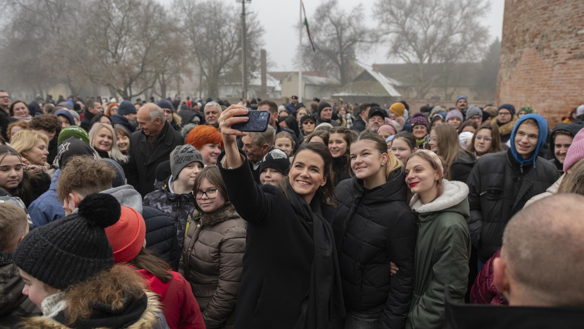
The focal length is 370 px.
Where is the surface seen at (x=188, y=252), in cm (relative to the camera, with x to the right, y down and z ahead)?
(-79, 67, 283)

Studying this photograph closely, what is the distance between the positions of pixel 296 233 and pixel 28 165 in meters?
3.43

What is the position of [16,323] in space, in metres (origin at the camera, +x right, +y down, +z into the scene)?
(-1.38, 0.79, 1.84)

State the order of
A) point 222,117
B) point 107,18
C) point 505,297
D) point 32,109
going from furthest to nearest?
point 107,18
point 32,109
point 222,117
point 505,297

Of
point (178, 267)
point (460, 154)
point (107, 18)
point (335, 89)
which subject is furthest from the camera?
point (335, 89)

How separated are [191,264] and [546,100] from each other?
36.7ft

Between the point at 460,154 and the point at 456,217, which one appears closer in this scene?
the point at 456,217

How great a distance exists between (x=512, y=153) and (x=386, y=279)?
6.87 feet

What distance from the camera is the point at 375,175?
2.84m

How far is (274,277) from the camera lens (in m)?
2.23

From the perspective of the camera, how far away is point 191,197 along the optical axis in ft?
10.8

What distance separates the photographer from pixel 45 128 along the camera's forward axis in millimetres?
5371

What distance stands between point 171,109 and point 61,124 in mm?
2424

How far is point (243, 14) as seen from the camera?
21188 mm

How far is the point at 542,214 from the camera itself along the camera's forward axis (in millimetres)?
1159

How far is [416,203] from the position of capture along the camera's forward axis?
9.24 ft

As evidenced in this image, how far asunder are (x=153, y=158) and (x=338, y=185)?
3.26 meters

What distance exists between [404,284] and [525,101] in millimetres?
10917

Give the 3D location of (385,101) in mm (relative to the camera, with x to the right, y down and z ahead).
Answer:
(11804, -7939, 46438)

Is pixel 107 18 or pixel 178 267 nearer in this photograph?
pixel 178 267

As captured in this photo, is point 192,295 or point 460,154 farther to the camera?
point 460,154

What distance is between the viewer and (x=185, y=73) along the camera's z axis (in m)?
31.6

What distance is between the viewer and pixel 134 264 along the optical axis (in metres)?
2.02
